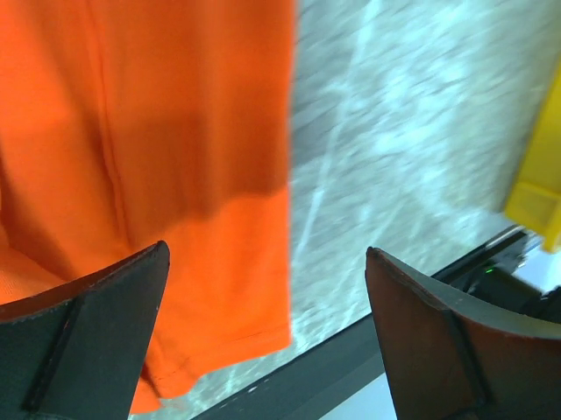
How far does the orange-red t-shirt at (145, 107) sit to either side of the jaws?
For the orange-red t-shirt: 5.1 cm left.
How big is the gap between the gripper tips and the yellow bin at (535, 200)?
My estimate: 33.8 cm.
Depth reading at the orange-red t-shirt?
14.3 cm, roughly.
